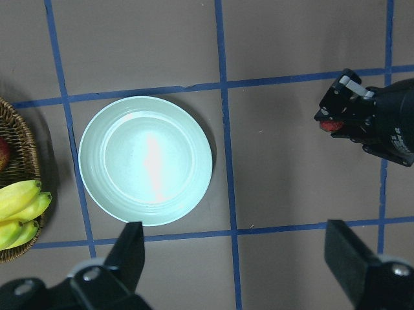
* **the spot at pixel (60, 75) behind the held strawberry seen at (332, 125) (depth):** 3.3 inches
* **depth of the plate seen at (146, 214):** 18.7 inches
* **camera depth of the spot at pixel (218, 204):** 19.1 inches
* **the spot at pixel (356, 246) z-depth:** 4.6 inches
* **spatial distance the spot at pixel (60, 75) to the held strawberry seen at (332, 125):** 15.2 inches
